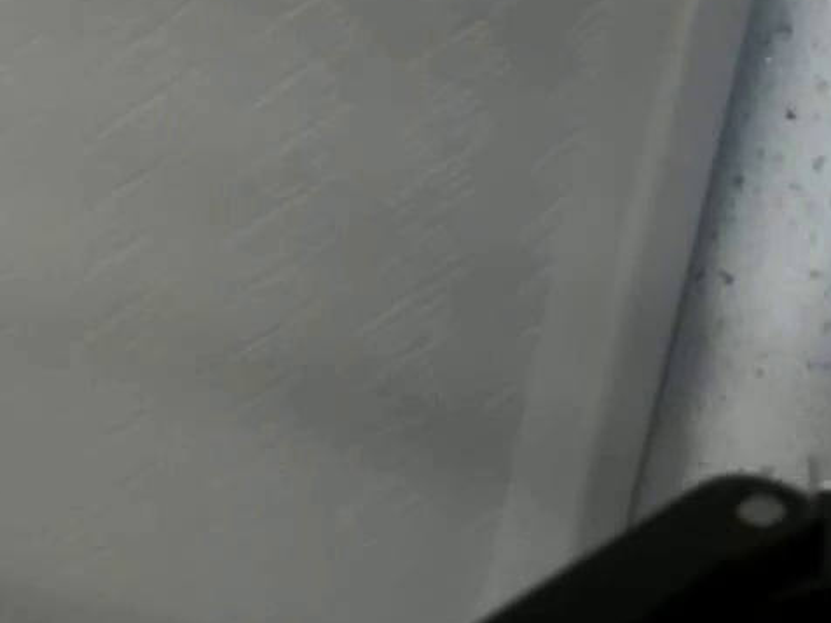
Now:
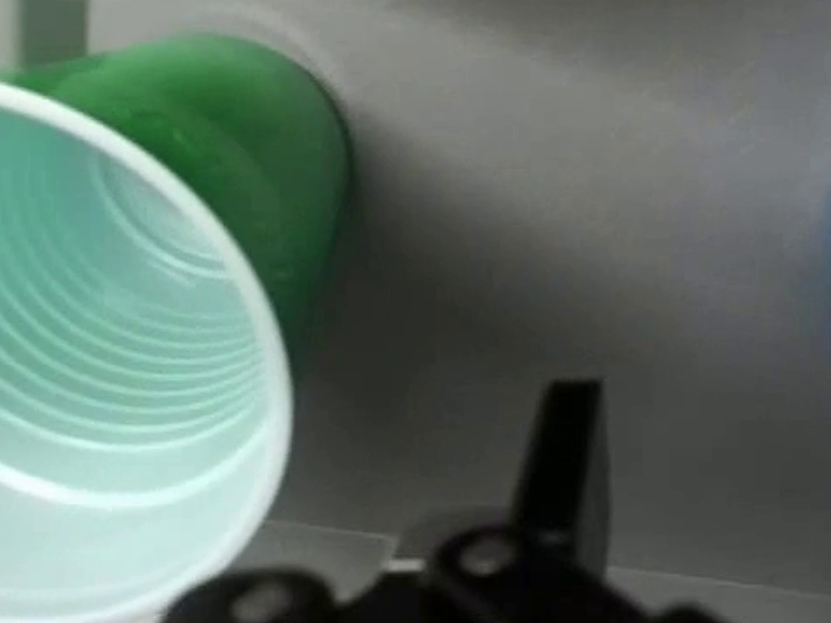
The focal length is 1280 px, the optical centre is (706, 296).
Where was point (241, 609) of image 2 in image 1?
on the gripper
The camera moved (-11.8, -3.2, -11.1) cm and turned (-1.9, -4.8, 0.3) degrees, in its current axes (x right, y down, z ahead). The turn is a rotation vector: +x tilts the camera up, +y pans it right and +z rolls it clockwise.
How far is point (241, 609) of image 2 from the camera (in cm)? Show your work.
Same point in image 1: it moves with the camera, so can't triangulate
Depth: about 10.6 cm
